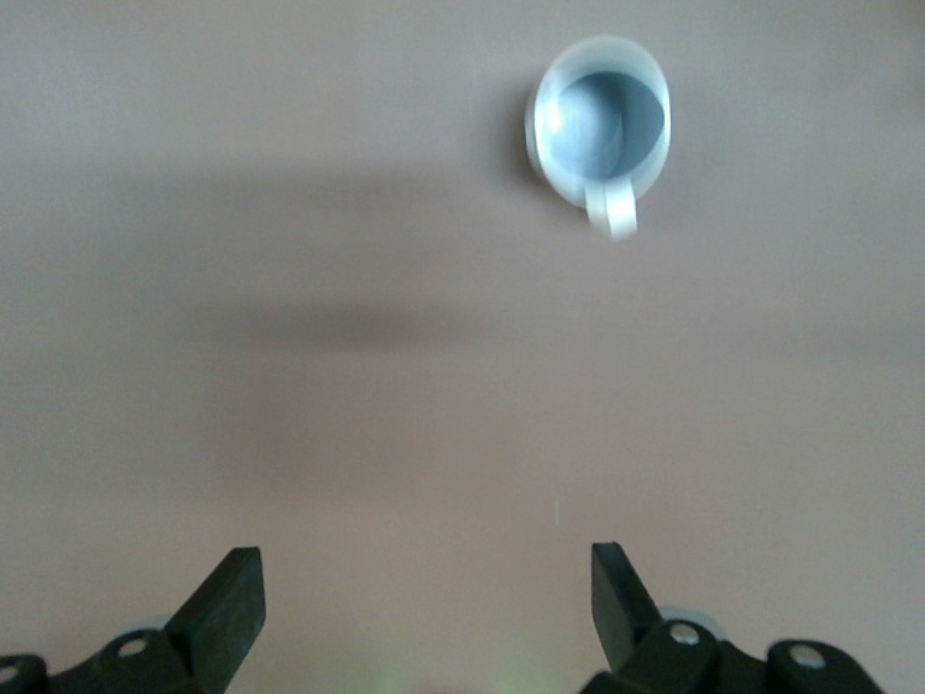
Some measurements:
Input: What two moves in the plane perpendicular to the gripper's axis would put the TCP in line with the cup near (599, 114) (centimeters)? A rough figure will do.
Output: Right: 11 cm; up: 20 cm.
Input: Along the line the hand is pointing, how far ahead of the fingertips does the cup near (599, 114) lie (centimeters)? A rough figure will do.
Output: 26 cm.
